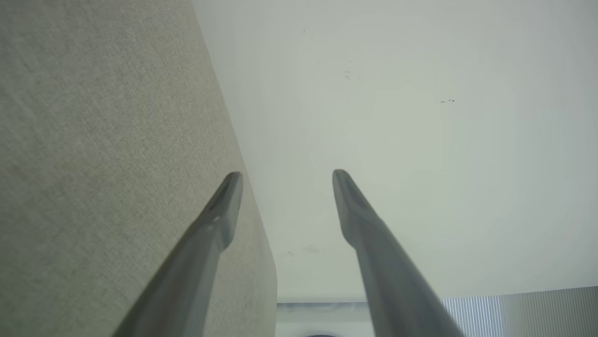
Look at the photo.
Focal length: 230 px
- The point at 268,288: more than 20 cm from the lens or not? Answer yes or no.
- Yes.
- Compare the point at 255,242 with the point at 418,301: which one is closer to the camera? Reply in plain English.
- It looks like the point at 418,301 is nearer.
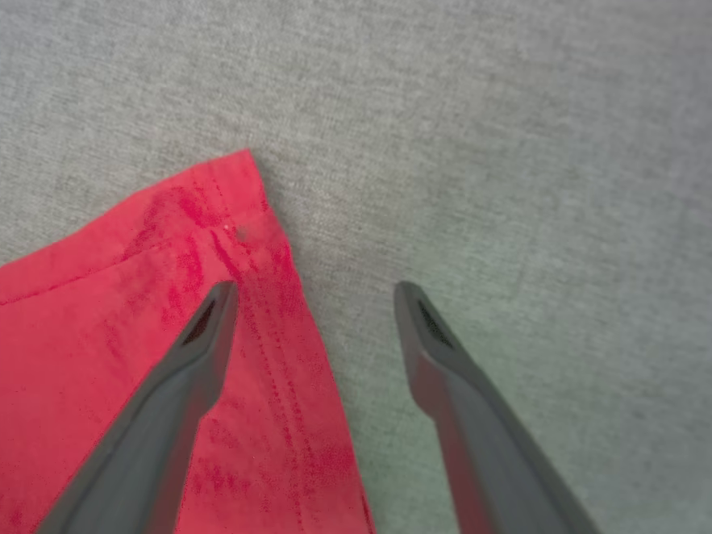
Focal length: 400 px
- The point at 707,31: more than 8 cm from the lens or not? Answer yes or no.
- Yes.
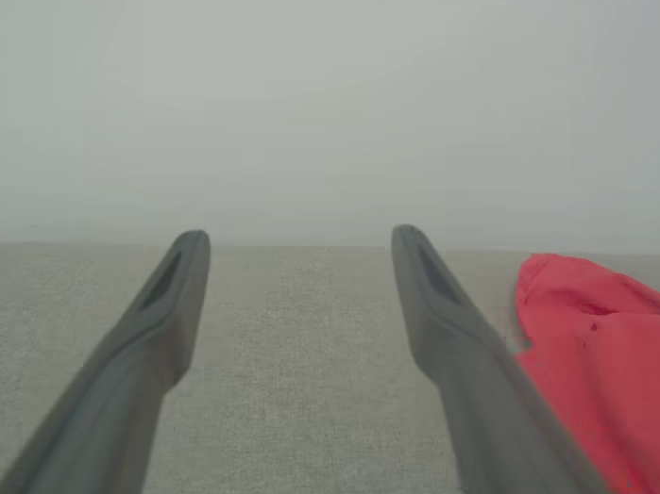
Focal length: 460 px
- The point at 99,86: more than 40 cm from the lens or not? Answer yes or no.
- Yes.
